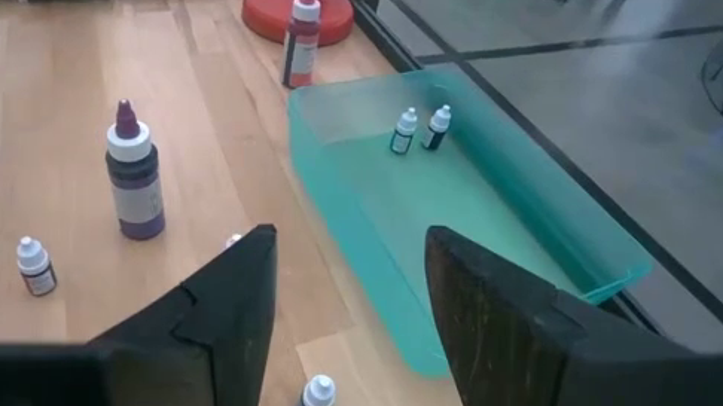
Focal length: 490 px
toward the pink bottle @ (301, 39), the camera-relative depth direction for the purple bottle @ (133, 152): farther
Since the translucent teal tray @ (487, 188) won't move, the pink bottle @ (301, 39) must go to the right in the image to meet it.
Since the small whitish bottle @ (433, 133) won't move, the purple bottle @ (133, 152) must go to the right in the image to meet it.
